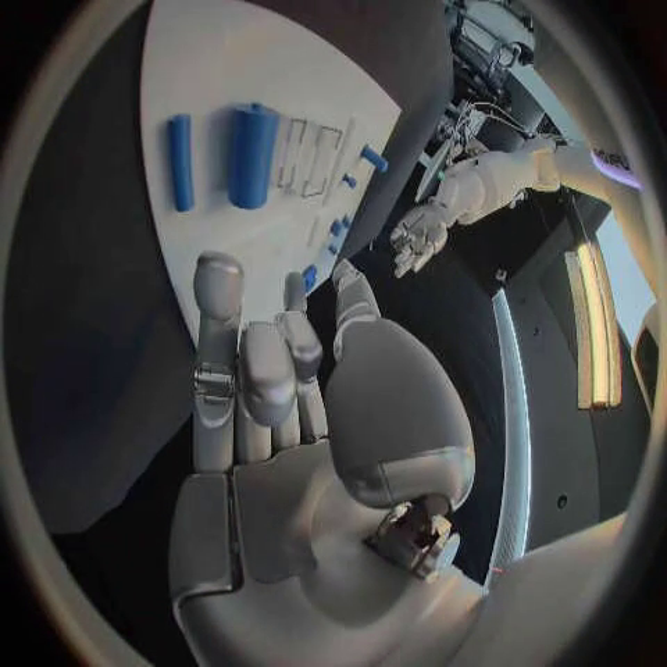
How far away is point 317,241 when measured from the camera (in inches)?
13.01

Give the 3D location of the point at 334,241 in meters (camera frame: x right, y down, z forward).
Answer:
(0.009, -0.166, 0.405)

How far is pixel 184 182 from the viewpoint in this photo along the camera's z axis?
79 mm

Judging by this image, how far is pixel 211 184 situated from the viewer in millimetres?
110

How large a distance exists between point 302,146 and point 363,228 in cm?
46.2

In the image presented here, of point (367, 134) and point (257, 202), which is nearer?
point (257, 202)

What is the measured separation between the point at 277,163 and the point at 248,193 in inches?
2.03

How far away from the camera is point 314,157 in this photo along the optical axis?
165 millimetres

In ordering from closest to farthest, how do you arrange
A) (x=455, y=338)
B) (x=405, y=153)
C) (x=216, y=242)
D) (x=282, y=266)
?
(x=216, y=242) < (x=282, y=266) < (x=405, y=153) < (x=455, y=338)

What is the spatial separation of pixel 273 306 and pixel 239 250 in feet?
0.522

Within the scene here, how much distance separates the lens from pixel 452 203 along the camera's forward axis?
31.5 centimetres

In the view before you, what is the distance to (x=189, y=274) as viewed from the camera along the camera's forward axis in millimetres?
140

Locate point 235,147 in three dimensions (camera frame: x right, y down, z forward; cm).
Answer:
(-6.3, -9.8, 9.2)

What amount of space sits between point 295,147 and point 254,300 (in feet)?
0.598

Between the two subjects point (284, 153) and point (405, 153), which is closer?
point (284, 153)

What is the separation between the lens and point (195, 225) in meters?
0.119

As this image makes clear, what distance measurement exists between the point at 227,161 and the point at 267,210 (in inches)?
2.87

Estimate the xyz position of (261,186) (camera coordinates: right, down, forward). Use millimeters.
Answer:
(-50, -86, 117)

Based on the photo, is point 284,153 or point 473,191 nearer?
point 284,153

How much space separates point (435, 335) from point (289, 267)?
1289mm

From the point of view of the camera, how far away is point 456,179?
0.990 ft

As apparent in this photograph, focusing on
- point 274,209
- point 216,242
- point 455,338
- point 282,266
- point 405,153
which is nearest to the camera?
point 216,242

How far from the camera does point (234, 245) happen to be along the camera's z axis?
0.171m
